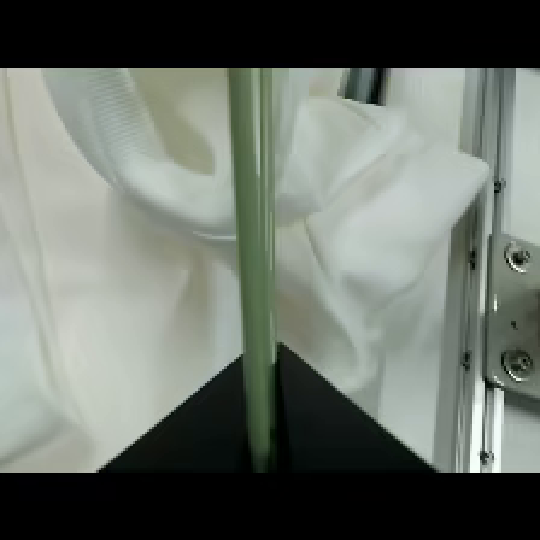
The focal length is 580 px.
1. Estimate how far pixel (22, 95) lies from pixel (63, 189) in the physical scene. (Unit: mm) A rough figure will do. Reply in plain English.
Estimated: 61 mm.
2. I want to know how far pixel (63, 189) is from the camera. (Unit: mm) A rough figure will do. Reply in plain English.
313 mm from the camera.
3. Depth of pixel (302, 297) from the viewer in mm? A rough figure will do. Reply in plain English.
It's about 307 mm away.
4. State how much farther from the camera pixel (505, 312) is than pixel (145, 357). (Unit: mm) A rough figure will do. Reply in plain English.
I'd say 49 mm.
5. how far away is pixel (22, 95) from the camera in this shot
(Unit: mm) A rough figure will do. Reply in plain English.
Roughly 323 mm from the viewpoint.
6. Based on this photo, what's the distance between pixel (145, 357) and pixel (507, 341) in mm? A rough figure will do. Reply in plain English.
Somewhere around 206 mm.
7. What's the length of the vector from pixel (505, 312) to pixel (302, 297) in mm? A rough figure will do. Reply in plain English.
Straight line: 129 mm.
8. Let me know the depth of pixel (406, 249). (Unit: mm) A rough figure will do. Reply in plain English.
It's about 330 mm away.
